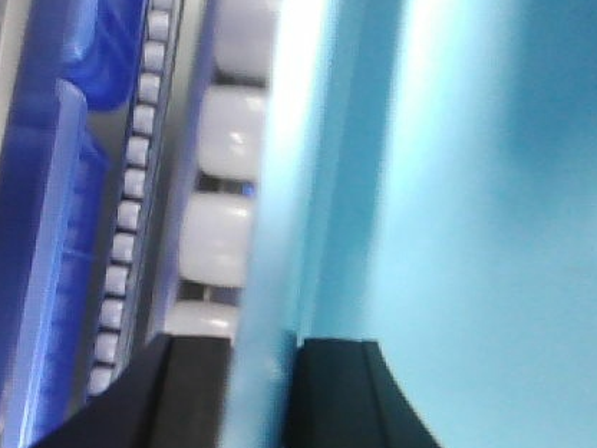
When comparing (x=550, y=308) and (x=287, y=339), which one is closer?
(x=287, y=339)

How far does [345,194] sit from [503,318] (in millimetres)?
64

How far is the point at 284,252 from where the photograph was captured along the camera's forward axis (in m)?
0.097

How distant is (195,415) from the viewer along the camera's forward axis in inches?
3.67

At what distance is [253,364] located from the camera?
9.2 cm

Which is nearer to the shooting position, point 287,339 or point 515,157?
point 287,339

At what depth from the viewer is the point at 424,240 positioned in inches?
9.22

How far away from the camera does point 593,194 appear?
0.229 meters

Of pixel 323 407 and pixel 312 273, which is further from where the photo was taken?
pixel 312 273

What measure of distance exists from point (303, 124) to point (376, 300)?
0.456 ft

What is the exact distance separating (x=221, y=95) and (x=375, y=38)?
0.058 metres

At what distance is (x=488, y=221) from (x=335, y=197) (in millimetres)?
50

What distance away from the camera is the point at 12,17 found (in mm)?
213

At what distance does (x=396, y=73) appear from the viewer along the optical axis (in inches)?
9.49

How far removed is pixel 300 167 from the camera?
10.1 cm

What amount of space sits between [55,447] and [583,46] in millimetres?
206

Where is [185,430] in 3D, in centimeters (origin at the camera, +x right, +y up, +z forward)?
(-1.5, -2.7, 9.0)

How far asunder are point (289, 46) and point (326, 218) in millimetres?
136

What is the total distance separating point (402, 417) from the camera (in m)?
0.095

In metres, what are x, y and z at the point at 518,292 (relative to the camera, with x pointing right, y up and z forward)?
(0.070, -0.022, 0.231)

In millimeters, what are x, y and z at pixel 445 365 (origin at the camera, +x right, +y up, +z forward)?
(47, -45, 230)
